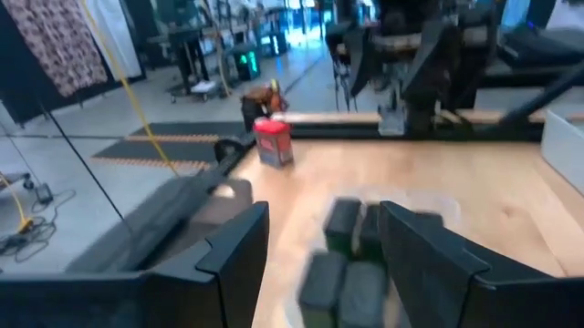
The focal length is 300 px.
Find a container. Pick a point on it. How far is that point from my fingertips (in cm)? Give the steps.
Where the fingertips would meet: pixel (321, 218), depth ≈ 11.0 cm
Container: pixel (272, 130), depth ≈ 55.6 cm
Ahead = object depth − fingertip depth = 55.6 − 11.0 = 44.6 cm
Right of the fingertips ≈ -5.2 cm
Down from the fingertips ≈ -8.7 cm
Straight-line distance = √(ahead² + right² + down²) = √(44.6² + (-5.2)² + (-8.7)²) = 45.7 cm
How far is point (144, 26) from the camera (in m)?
5.534
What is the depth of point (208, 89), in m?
4.321
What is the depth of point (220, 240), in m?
0.076
